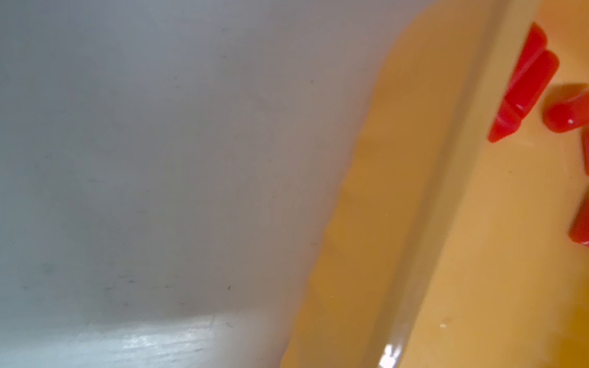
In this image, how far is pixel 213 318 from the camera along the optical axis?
0.384 feet

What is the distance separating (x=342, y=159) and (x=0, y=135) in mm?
95

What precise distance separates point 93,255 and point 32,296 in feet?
0.064

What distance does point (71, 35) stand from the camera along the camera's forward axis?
0.308ft

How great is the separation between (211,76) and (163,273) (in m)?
0.059

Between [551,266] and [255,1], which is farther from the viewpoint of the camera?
[551,266]

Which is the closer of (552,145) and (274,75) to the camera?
(274,75)

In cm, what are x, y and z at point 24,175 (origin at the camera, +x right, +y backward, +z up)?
(-7.2, -9.6, 0.2)

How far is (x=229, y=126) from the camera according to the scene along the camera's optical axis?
108 millimetres

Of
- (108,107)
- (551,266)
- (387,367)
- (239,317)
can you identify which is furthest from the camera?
(551,266)

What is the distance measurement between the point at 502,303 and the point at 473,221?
46mm

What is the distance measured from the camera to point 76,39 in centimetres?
9.4

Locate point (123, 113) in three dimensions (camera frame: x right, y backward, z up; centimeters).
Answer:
(-4.7, -10.0, 1.8)

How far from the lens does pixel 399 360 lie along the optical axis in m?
0.059

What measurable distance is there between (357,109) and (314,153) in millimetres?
20

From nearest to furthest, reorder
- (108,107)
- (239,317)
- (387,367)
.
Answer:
1. (387,367)
2. (108,107)
3. (239,317)

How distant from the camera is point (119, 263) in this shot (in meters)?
0.106

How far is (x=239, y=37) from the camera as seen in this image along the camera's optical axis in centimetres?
10.4

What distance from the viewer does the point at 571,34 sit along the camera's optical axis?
0.399 ft

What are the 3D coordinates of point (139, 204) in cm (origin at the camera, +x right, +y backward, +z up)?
(-4.6, -10.5, -0.6)

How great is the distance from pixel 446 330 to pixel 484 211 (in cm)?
5.0

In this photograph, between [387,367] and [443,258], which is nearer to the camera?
[387,367]

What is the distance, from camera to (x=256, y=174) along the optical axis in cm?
11.2
